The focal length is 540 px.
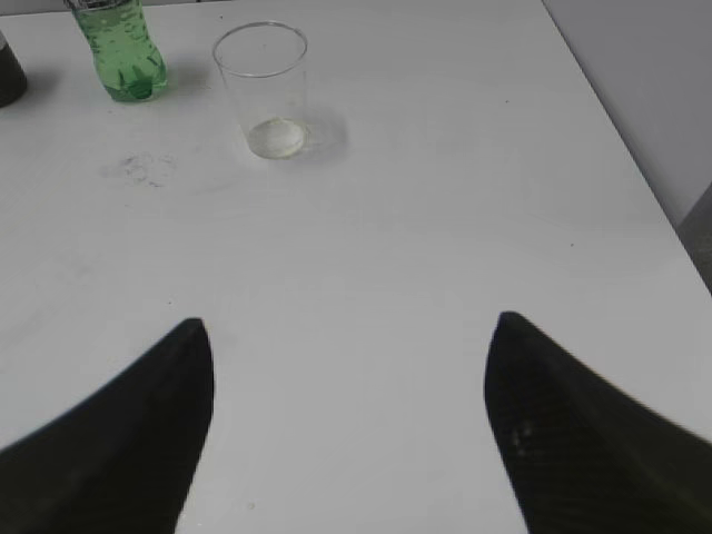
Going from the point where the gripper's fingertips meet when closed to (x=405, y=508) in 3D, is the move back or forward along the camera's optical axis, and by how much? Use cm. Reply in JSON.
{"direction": "forward", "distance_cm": 18.3}

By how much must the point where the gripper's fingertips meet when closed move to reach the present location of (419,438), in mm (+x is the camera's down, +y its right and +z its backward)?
(89, 38, -205)

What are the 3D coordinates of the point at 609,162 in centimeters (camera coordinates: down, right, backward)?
(-7.1, 21.2, -46.4)

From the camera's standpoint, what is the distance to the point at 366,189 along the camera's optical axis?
0.451 metres

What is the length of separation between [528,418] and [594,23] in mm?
529

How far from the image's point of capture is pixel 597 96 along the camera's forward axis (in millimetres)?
532

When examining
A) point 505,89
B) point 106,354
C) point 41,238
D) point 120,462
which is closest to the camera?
point 120,462

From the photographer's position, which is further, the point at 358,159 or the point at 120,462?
the point at 358,159

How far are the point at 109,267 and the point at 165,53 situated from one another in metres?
0.278

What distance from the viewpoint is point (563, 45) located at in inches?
22.39

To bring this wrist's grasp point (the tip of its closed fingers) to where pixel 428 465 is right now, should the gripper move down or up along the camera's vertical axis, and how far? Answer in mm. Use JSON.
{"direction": "down", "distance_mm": 101}

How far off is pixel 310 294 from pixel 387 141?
0.171 m

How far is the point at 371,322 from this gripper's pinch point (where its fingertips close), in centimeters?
25.5

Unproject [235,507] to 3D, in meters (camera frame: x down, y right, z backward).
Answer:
(0.145, -0.068, -0.306)

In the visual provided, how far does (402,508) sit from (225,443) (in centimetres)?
11.0

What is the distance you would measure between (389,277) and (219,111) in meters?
0.246

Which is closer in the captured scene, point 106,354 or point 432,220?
point 106,354

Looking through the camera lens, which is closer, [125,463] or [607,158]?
[125,463]

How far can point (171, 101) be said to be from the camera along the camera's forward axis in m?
0.527

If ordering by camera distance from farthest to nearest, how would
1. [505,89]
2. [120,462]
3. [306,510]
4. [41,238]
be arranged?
[505,89], [41,238], [306,510], [120,462]

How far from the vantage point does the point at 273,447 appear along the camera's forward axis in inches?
12.81

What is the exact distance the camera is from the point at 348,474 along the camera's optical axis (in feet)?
1.035

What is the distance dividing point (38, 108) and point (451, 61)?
40.4cm

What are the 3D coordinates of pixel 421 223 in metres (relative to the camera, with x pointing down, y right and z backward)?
(-0.019, 0.049, -0.427)

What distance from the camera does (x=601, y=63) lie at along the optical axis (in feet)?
1.721

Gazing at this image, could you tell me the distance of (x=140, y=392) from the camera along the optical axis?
0.085 m

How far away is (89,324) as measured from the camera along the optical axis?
378 millimetres
